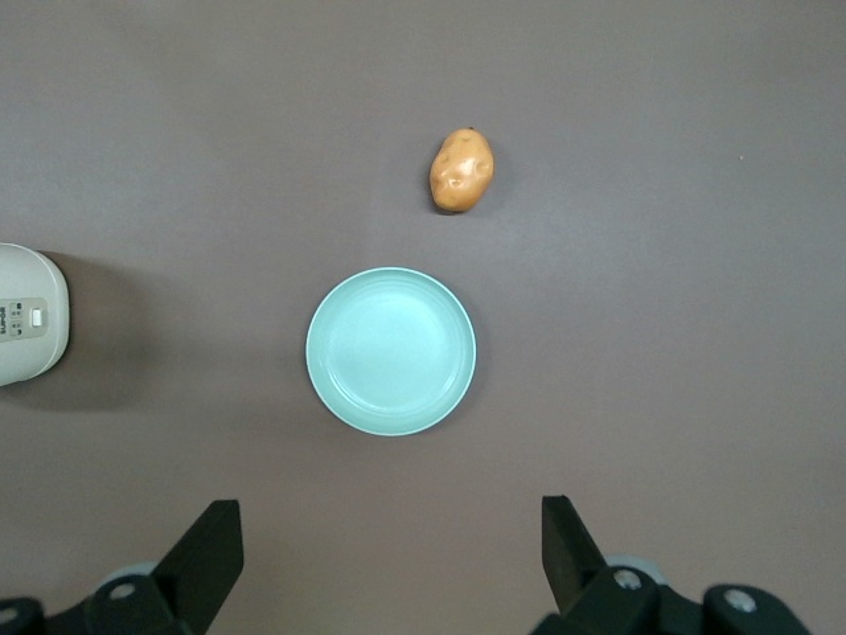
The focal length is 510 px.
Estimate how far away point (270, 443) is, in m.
0.627
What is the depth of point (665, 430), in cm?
62.2
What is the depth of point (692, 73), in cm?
59.3
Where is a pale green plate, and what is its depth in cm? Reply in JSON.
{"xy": [391, 343], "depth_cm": 60.8}
